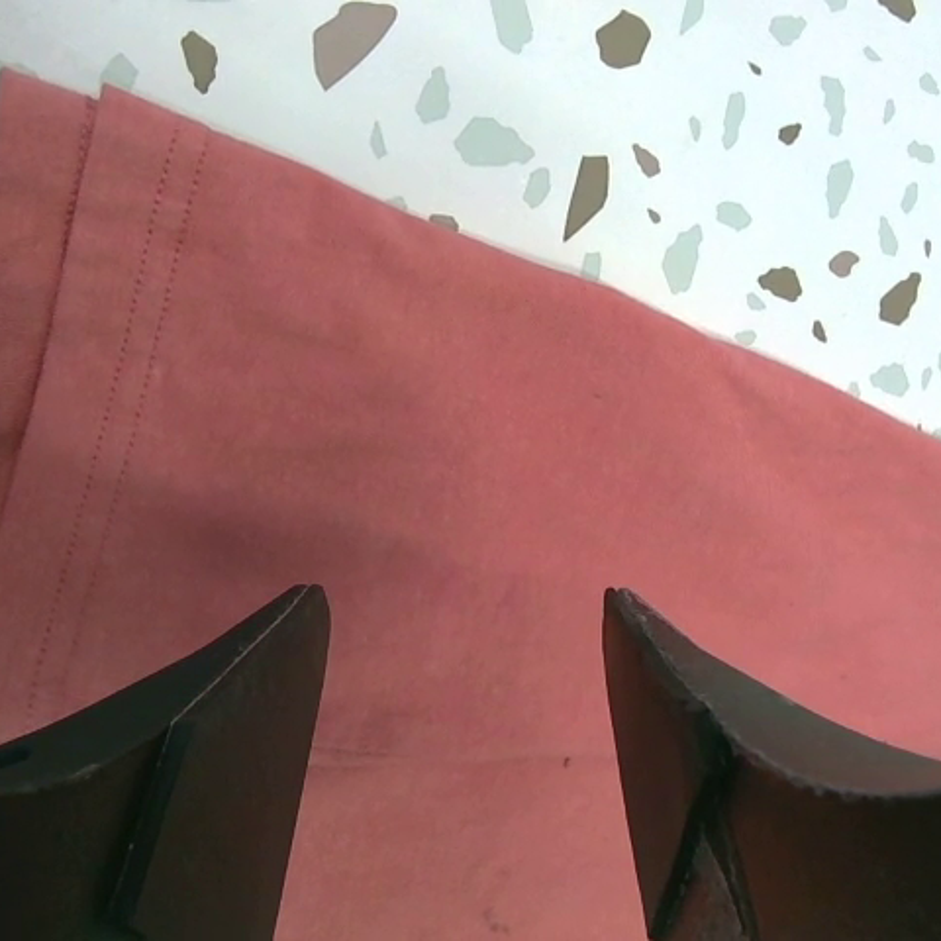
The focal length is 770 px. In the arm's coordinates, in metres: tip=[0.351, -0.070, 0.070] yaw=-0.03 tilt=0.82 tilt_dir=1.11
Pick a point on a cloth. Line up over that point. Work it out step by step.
Cloth: at (453, 432)
Spot straight below the gripper: (376, 545)
Offset right in the image: about 0.022 m
Offset up in the image: about 0.030 m
Image right, in the arm's axes = (cos(yaw), sin(yaw)) = (cos(-0.03), sin(-0.03)) = (1.000, -0.030)
Image up, in the arm's axes = (-sin(yaw), cos(yaw)) = (0.030, 1.000)
Move = offset right * image right + offset up * image up = 0.022 * (1.000, -0.030) + 0.030 * (0.030, 1.000) = (0.023, 0.029) m
Goal = tip + move = (0.351, -0.070) + (0.023, 0.029) = (0.374, -0.041) m
Length of the move = sqrt(0.023^2 + 0.029^2) = 0.037 m
Lined up before the move (within 0.02 m)? 0.037 >= 0.02, so no
